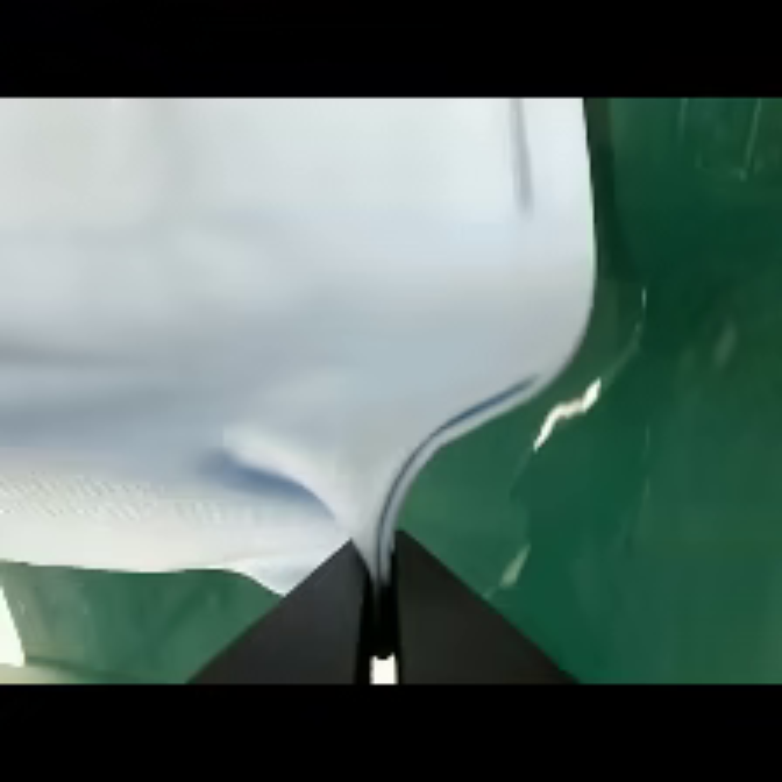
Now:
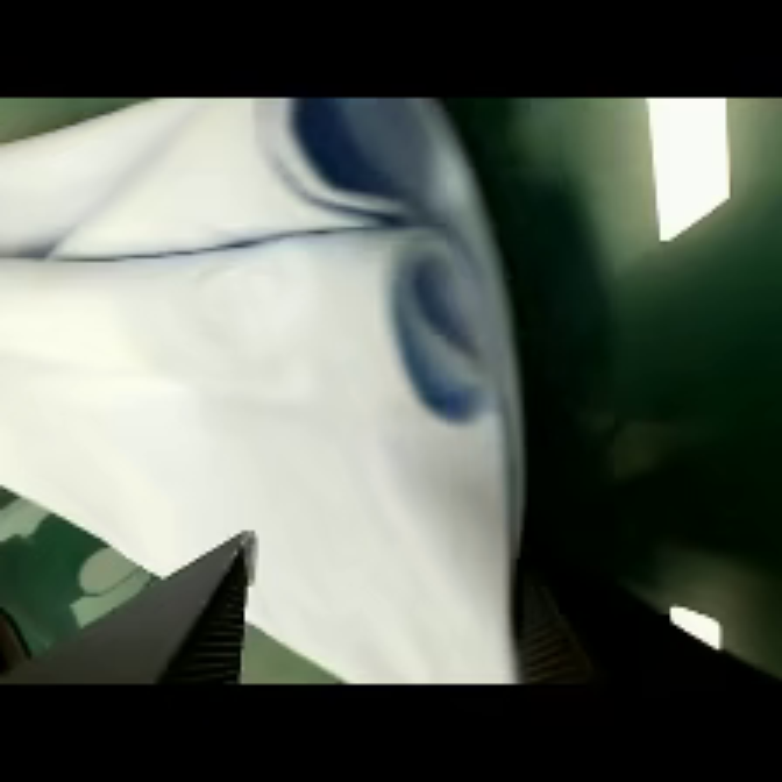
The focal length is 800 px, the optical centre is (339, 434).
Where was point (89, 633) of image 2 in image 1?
on the gripper
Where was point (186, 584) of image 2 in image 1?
on the gripper
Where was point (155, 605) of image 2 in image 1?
on the gripper
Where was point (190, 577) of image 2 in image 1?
on the gripper
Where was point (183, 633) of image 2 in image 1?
on the gripper
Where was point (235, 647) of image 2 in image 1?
on the gripper
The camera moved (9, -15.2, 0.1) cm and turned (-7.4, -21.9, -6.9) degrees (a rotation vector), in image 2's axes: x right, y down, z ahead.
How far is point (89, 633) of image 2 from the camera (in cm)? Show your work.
Match in image 1: it moves with the camera, so can't triangulate
Depth by eye ≈ 11.6 cm
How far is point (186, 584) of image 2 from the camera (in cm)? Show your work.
Match in image 1: it moves with the camera, so can't triangulate
Depth by eye ≈ 13.7 cm
